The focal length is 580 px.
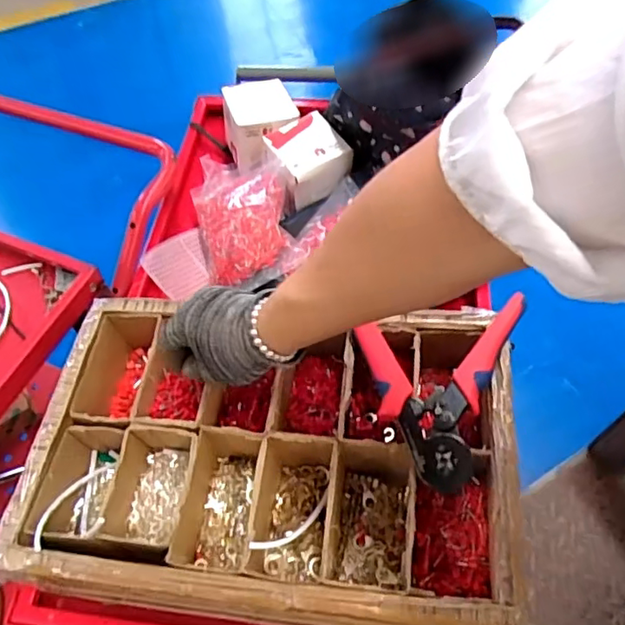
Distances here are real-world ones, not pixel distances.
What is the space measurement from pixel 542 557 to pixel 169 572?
24.81 inches

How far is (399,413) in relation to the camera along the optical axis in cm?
45.2

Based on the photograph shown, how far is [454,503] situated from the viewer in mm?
457

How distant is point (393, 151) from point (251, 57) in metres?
2.000

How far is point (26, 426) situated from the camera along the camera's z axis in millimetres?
871

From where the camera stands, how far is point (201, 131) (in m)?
0.808

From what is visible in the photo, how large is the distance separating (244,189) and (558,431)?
0.985m

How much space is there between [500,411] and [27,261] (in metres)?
0.511

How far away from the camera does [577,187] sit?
8.39 inches

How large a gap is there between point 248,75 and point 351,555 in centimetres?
74.7

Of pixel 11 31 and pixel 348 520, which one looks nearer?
pixel 348 520

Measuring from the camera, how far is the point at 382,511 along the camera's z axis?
49.1 cm

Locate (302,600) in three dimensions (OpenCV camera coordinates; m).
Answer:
(-0.007, 0.198, 0.398)

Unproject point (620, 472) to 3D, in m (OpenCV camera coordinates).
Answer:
(0.482, 0.251, 0.910)

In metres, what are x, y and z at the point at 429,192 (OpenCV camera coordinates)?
(0.056, -0.057, 0.274)

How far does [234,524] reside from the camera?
1.604 ft

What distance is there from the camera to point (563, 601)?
0.850 m

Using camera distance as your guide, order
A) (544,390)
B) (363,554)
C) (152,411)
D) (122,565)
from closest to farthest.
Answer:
(122,565) < (363,554) < (152,411) < (544,390)

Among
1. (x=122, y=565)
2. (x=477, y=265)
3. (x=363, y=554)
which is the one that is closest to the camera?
(x=477, y=265)

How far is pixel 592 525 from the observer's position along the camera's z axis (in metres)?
0.869

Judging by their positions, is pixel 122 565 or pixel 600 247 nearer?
pixel 600 247

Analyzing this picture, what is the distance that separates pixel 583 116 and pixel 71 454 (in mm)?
494
